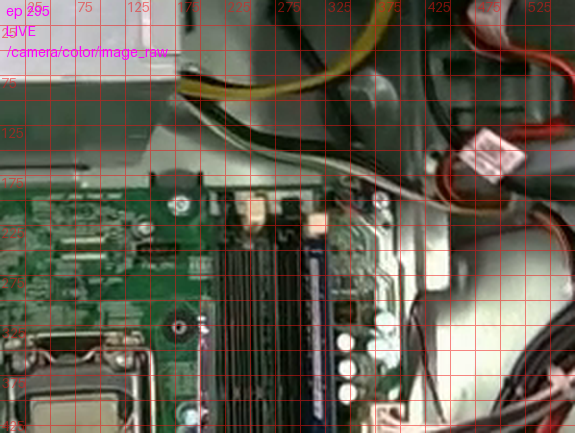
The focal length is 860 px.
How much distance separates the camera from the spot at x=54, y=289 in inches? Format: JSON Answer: {"estimate_in": 11}
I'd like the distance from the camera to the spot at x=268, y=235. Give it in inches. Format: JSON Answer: {"estimate_in": 12}
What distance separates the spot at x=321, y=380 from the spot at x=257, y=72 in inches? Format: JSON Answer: {"estimate_in": 5}
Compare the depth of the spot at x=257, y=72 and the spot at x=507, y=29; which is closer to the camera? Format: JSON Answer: {"estimate": "spot at x=507, y=29"}
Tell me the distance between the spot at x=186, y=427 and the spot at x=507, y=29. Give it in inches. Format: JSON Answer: {"estimate_in": 7}
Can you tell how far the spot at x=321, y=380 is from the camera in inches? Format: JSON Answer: {"estimate_in": 11}
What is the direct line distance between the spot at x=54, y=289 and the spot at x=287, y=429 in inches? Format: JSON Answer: {"estimate_in": 4}
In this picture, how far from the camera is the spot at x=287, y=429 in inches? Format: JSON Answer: {"estimate_in": 12}
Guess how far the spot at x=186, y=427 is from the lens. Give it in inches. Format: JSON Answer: {"estimate_in": 12}
